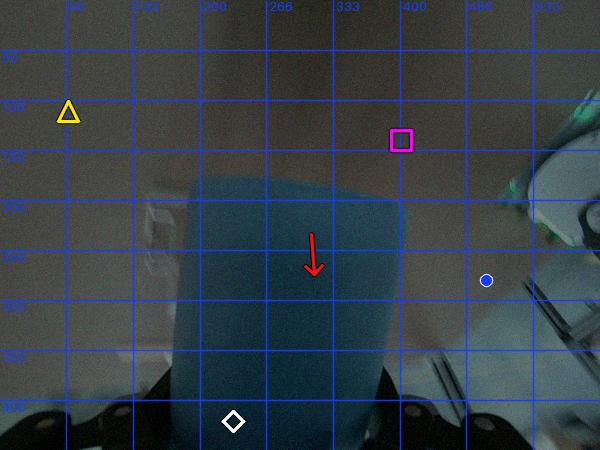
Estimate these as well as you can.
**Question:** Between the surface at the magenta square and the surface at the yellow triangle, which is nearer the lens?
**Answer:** The surface at the yellow triangle

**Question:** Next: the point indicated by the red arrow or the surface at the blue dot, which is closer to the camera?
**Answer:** The point indicated by the red arrow

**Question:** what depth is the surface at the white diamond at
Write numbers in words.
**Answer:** Ten centimetres

